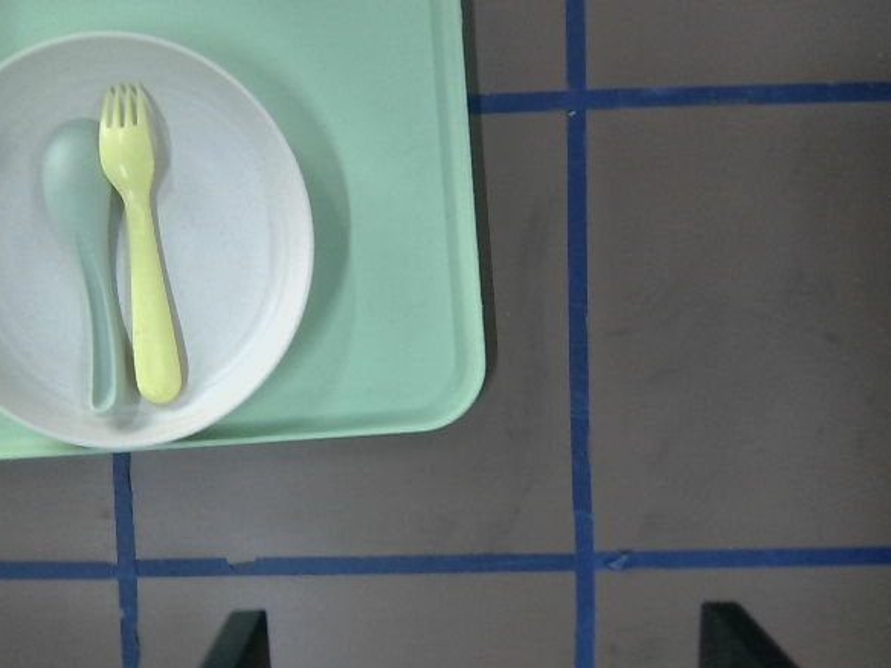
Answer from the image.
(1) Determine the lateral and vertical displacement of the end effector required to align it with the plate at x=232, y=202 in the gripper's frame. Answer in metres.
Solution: 0.113 metres left / 0.121 metres up.
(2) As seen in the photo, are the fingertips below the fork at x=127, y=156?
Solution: Yes.
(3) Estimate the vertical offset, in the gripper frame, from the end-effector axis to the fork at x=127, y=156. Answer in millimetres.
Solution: 142 millimetres up.
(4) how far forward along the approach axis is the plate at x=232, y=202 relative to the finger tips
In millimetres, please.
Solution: 214 millimetres.
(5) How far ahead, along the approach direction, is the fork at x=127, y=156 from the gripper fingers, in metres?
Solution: 0.201 metres.
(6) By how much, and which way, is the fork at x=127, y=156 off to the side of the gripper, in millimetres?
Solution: 161 millimetres left.
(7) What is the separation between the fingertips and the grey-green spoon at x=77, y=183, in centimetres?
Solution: 30.1 centimetres.
